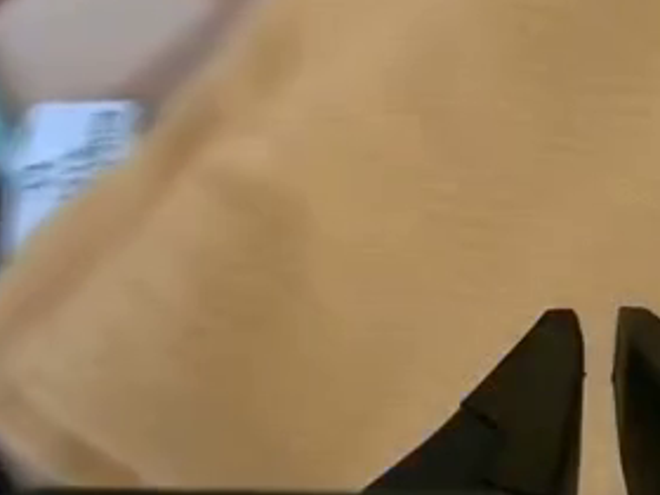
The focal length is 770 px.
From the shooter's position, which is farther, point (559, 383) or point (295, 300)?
point (295, 300)

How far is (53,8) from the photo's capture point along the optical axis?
0.838 ft

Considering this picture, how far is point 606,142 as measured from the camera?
7.51 inches

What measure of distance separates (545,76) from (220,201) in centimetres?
10.0

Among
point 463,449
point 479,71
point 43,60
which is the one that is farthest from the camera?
point 43,60

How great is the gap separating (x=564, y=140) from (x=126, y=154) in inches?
5.15

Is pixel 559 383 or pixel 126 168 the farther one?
pixel 126 168

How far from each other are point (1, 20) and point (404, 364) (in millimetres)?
166

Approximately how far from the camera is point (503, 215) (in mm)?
203

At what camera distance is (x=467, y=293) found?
0.208 meters

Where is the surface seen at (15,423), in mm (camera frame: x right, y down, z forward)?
(-92, 53, 259)

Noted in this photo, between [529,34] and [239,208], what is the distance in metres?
0.096

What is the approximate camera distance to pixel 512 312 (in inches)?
8.00

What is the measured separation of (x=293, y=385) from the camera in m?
0.228

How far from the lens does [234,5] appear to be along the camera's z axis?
9.14 inches

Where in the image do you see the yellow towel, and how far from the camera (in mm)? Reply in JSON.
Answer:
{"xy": [545, 95], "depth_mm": 196}

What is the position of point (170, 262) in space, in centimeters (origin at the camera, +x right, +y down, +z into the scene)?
(-4.4, 0.4, 23.8)

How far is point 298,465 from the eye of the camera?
228 millimetres
